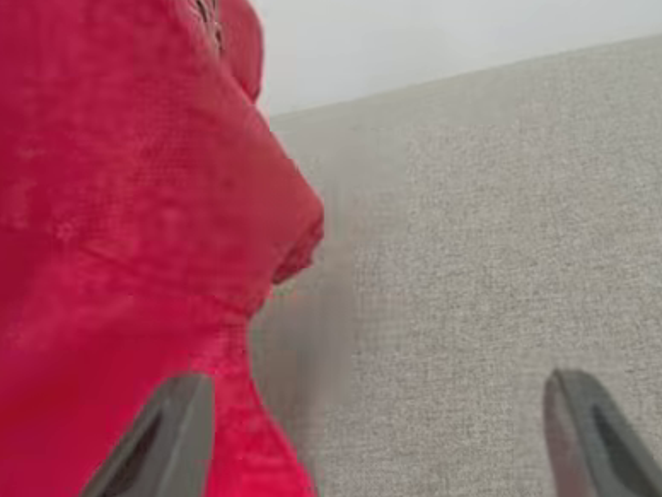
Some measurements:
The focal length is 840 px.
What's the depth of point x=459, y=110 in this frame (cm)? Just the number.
40.4

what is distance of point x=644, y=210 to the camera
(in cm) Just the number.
29.3

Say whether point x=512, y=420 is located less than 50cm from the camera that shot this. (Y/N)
Y

